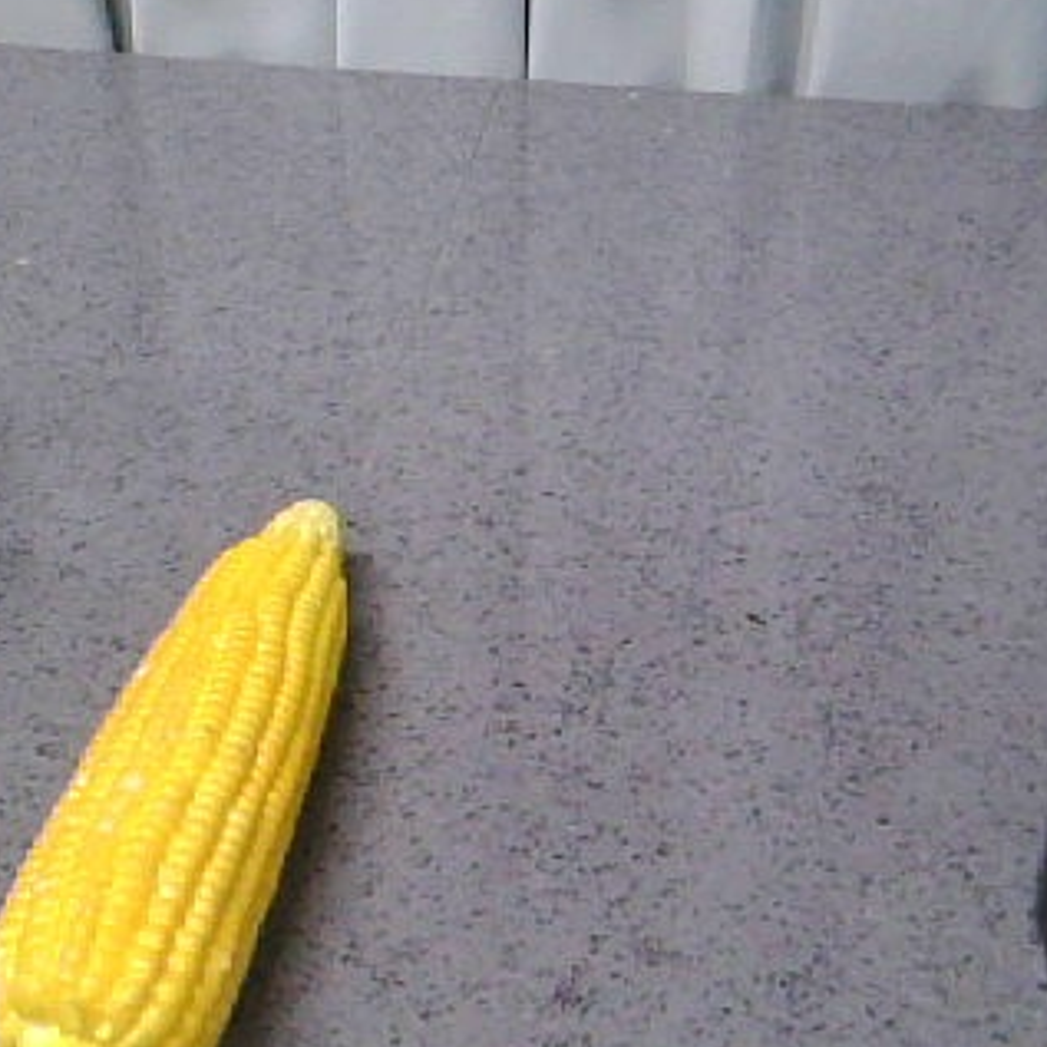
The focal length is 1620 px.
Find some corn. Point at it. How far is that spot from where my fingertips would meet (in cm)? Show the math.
Where the fingertips would meet: at (513, 857), depth ≈ 11.7 cm
Corn: at (127, 929), depth ≈ 31.6 cm
Ahead = object depth - fingertip depth = 31.6 - 11.7 = 19.9 cm
Right of the fingertips ≈ -7.0 cm
Down from the fingertips ≈ 6.8 cm
Distance = √(ahead² + right² + down²) = √(19.9² + (-7.0)² + 6.8²) = 22.2 cm
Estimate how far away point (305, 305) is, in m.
0.59
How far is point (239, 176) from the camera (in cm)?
67.7
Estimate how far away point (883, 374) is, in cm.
55.5
